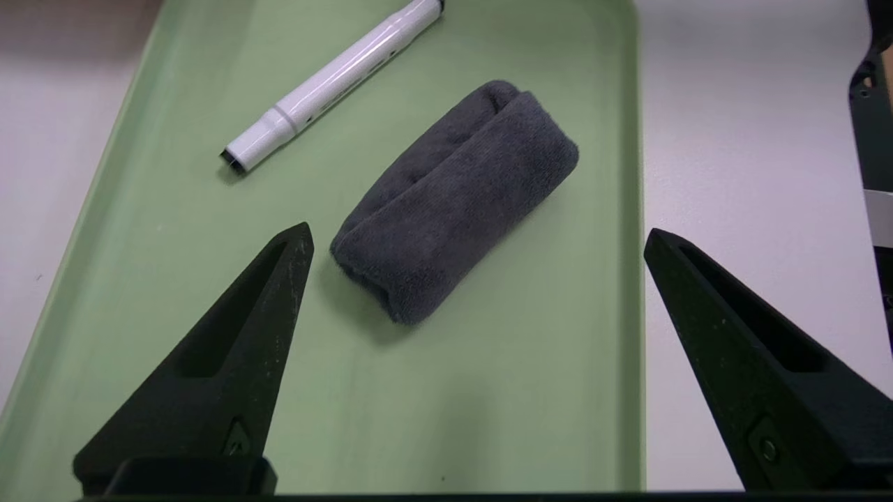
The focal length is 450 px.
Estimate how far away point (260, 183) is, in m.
0.228
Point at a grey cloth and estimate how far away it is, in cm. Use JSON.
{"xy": [491, 159], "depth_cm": 19.0}
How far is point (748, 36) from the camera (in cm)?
28.4
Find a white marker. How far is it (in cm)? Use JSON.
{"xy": [361, 60], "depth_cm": 23.8}
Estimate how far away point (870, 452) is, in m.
0.063
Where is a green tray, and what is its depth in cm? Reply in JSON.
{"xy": [482, 401], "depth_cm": 20.6}
